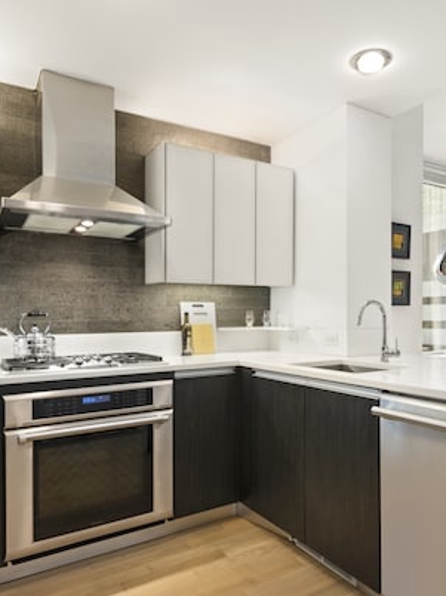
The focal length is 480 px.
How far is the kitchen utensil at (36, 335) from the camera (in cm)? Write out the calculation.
Edge pixels: (35, 311), (35, 359)
True span ~ 26.9 cm
Span in pixels = 359 - 311 = 48 px
Distance from the camera = focal length * true span / span in pixels = 480 * 26.9 / 48 = 269.0 cm
